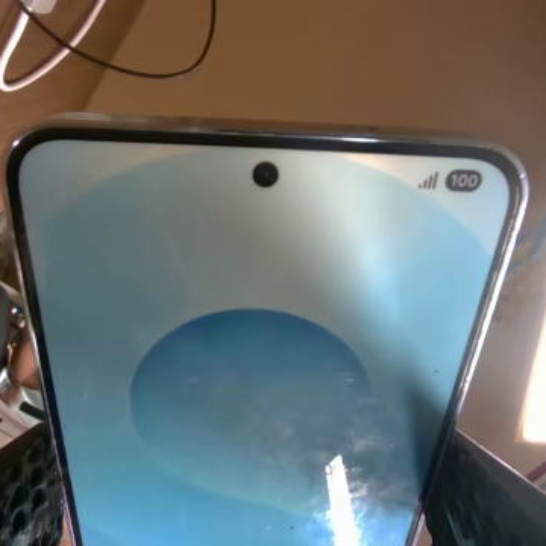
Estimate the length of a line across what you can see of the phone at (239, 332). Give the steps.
Real size ≈ 7.3 cm
Edges: (34, 332), (484, 332)
Size in pixels = 484 - 34 = 450 px
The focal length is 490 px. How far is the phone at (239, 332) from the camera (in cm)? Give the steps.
Distance = focal length · real size / size in pixels = 490 · 7.3 / 450 = 7.9 cm
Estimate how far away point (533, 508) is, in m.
0.063
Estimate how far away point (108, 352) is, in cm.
8.2
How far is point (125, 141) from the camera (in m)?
0.068
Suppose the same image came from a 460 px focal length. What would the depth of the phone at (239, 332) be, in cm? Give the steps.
Distance = focal length · real size / size in pixels = 460 · 7.3 / 450 = 7.5 cm
